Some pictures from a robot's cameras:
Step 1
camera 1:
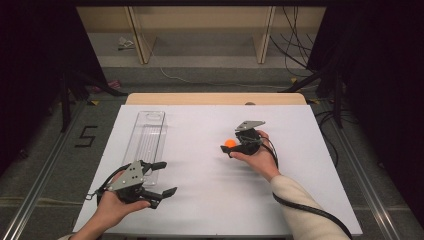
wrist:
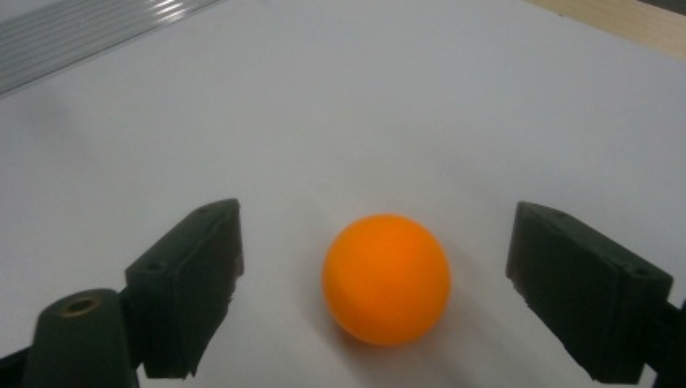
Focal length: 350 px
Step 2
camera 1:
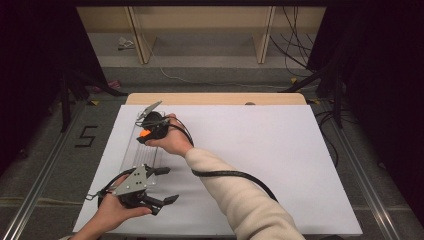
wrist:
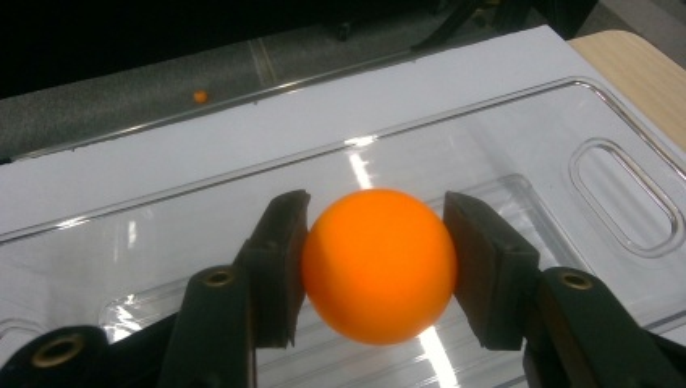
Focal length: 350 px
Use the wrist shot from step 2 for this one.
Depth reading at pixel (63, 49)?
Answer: 100.1 centimetres
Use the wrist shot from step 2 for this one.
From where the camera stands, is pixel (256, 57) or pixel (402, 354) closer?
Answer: Pixel (402, 354)
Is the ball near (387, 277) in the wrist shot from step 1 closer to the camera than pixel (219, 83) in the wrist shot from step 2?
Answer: Yes
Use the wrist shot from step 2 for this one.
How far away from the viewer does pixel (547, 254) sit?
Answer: 18.9 centimetres
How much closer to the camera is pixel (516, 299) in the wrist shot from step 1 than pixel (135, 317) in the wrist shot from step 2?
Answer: 4.7 centimetres
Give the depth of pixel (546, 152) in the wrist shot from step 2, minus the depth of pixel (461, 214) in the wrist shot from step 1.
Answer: 4.3 centimetres
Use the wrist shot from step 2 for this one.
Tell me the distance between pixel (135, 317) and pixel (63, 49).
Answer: 117.7 centimetres
